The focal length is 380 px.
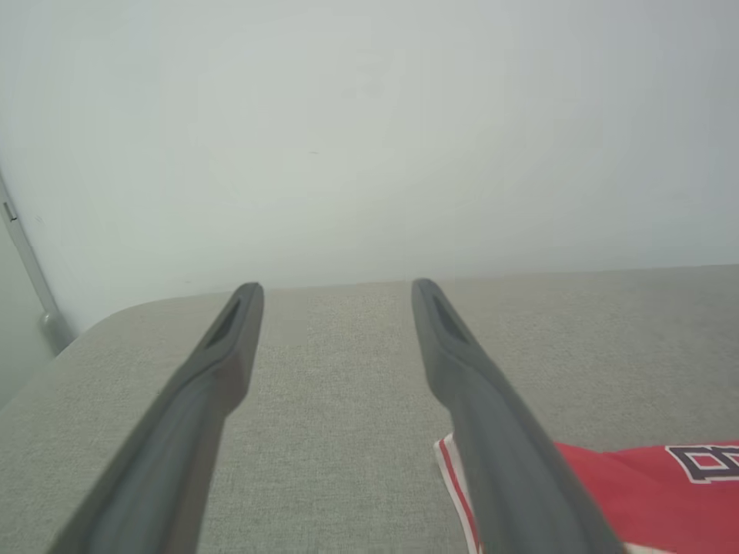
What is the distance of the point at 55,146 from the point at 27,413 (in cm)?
48.8

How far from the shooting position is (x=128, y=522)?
0.05m

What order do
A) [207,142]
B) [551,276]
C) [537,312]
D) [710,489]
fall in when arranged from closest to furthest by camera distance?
[710,489] → [537,312] → [551,276] → [207,142]

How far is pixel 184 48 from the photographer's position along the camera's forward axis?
1.780 ft

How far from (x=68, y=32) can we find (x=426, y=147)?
57.8 centimetres

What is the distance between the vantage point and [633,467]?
237mm

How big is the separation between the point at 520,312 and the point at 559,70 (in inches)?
16.46

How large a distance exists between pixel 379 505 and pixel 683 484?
0.599 feet

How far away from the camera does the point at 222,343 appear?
0.263 feet

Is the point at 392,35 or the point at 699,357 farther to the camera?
the point at 392,35

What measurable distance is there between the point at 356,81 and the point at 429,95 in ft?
0.39

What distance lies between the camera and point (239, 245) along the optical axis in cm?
70.5

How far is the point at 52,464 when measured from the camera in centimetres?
27.4

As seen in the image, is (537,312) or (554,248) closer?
(537,312)

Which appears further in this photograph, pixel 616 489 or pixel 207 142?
pixel 207 142

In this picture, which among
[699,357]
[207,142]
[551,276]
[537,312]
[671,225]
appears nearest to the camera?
[699,357]

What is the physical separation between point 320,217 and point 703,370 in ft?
1.80

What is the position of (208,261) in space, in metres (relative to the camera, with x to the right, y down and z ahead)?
(-0.312, -0.031, 0.719)

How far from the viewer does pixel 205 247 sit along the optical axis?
70.5 cm

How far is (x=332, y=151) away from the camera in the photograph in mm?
626

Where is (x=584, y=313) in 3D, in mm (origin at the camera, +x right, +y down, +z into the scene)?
(237, 40, 424)

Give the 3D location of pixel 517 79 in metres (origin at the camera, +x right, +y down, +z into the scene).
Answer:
(0.233, -0.312, 0.588)

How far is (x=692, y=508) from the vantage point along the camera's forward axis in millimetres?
215
